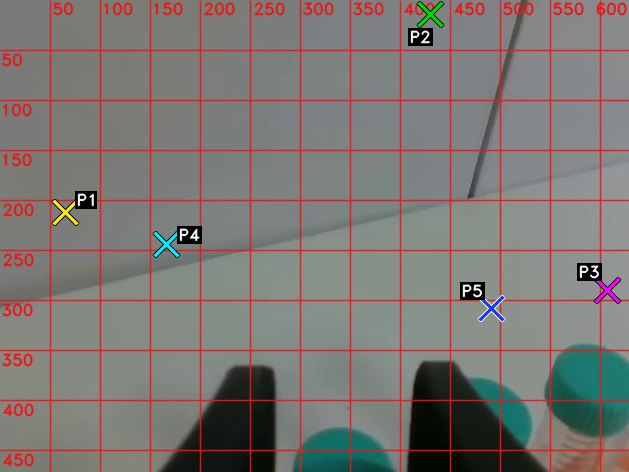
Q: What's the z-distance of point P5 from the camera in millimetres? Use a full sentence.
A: The range from the camera to point P5 is 453 millimeters.
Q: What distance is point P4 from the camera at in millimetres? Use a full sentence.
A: In camera coordinates, point P4 has a depth of 441 millimeters.
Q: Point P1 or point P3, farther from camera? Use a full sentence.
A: Between point P3 and point P1, the one that lies farther from the camera is point P3.
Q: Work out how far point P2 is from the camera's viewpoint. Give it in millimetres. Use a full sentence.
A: The camera's distance to point P2 comes out to 429 millimeters.
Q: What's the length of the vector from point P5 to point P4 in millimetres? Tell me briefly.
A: From point P5 to point P4 it is 175 millimeters.
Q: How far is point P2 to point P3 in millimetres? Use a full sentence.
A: Taking depth into account, point P2 and point P3 are 184 millimeters apart.
